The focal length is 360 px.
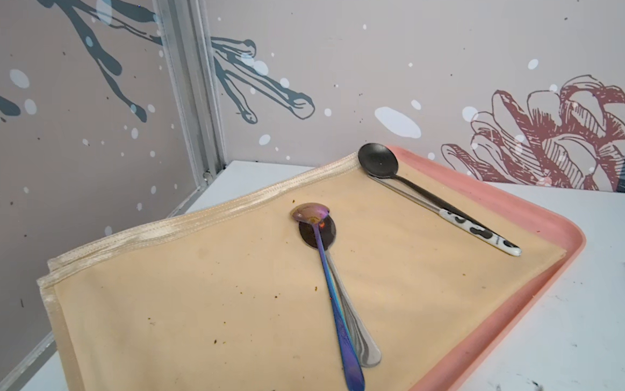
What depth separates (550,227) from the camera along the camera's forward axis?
0.335 m

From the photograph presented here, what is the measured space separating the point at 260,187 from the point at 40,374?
268mm

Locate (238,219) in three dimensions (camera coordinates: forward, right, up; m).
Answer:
(0.390, -0.077, -0.025)

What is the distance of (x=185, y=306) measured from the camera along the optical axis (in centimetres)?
29.2

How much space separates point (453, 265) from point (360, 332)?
0.347ft

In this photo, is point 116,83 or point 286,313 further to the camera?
point 116,83

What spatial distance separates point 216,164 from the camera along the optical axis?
0.564m

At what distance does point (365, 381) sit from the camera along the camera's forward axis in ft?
0.742

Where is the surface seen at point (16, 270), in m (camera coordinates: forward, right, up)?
(0.320, -0.249, -0.061)

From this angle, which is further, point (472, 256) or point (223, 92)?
point (223, 92)

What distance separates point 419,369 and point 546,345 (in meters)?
0.096

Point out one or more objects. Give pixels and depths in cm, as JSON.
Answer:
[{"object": "pink tray", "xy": [512, 211], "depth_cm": 35.9}]

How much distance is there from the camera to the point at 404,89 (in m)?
0.474

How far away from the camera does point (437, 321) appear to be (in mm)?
259

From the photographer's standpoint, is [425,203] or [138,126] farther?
[138,126]

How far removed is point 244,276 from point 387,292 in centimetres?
12.3

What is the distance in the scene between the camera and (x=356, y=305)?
0.279 metres

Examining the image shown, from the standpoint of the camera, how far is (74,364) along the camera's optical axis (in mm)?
254
